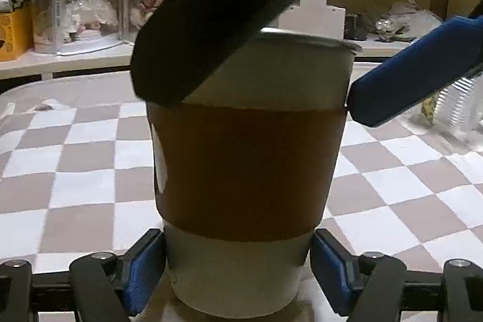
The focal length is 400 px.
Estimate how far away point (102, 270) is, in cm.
9.3
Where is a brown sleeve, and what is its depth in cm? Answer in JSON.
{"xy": [246, 167], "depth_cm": 11.2}
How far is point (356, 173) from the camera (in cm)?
26.1
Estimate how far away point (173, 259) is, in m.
0.137
